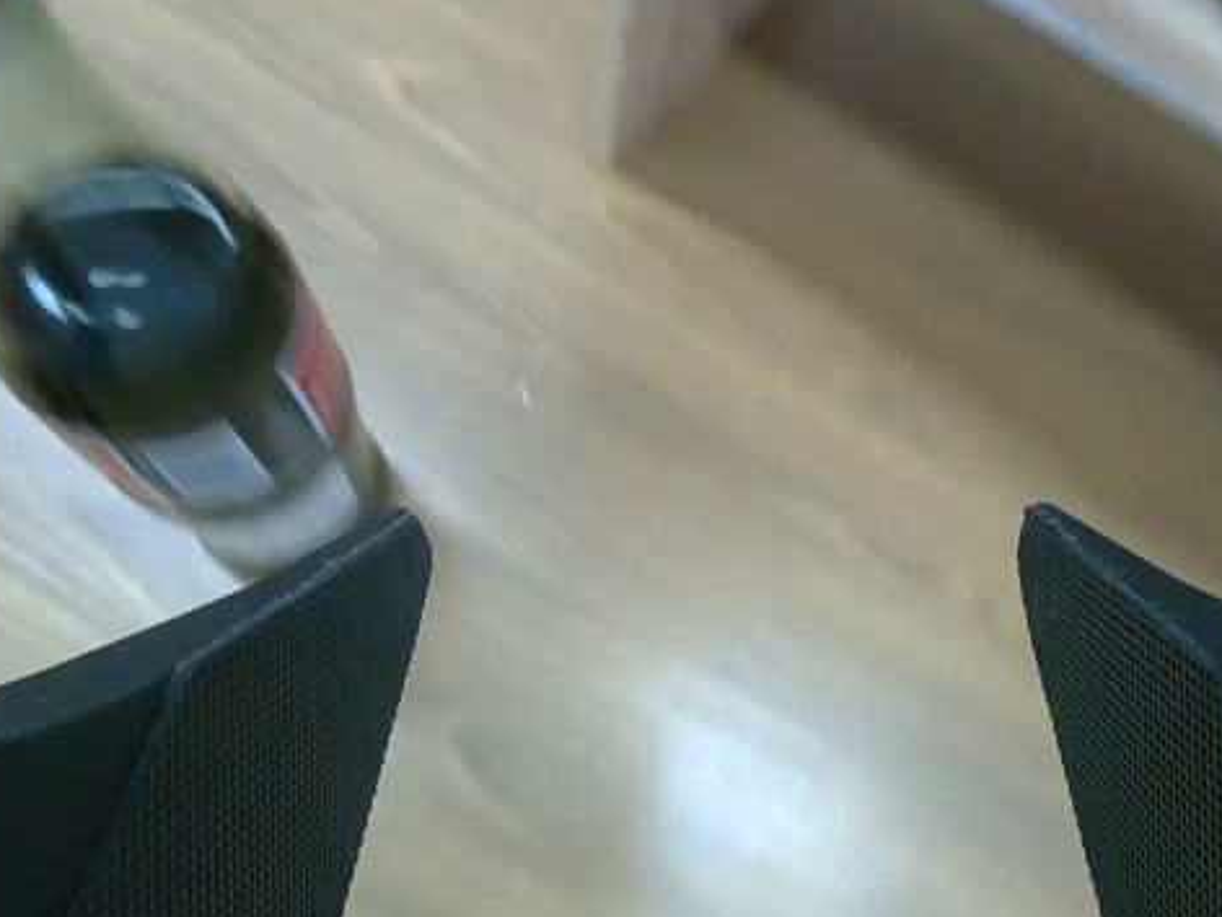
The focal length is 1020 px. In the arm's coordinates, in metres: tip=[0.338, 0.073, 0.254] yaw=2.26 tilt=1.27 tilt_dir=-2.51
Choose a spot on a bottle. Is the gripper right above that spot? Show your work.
Bottle: at (133, 299)
Going straight down, the gripper lands at: (608, 704)
Gap right in the picture ≈ -0.103 m
Gap up in the picture ≈ 0.050 m
Picture right, in the arm's axes = (cos(yaw), sin(yaw)) = (cos(2.26), sin(2.26)) = (-0.636, 0.772)
Picture up, in the arm's axes = (-sin(yaw), cos(yaw)) = (-0.772, -0.636)
Move = gap right · picture right + gap up · picture up = -0.103 · (-0.636, 0.772) + 0.050 · (-0.772, -0.636) = (0.027, -0.111) m
Goal = tip + move = (0.338, 0.073) + (0.027, -0.111) = (0.365, -0.038) m
Length of the move = √(0.027² + (-0.111)²) = 0.114 m
Lined up (within 0.02 m)? 0.114 ≥ 0.02, so no
